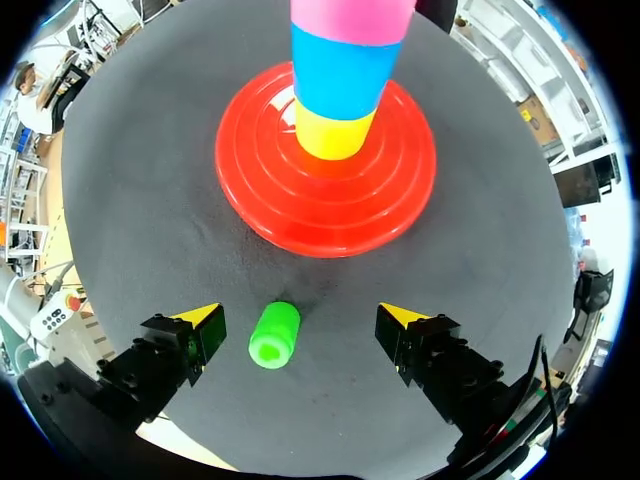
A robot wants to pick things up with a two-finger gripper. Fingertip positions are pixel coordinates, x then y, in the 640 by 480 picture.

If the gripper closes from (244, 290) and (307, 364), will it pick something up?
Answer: Yes

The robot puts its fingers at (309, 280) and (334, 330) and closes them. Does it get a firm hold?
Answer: No

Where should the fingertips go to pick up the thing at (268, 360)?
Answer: [[245, 315], [312, 340]]

